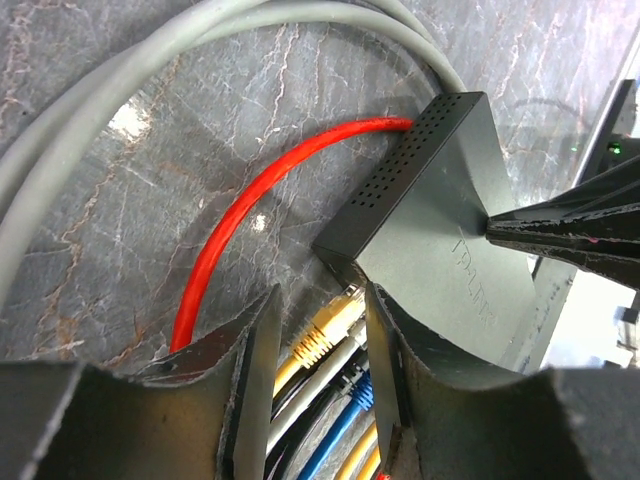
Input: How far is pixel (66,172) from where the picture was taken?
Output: 8.6 cm
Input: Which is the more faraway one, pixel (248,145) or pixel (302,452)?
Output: pixel (302,452)
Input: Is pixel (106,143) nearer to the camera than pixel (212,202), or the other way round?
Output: pixel (106,143)
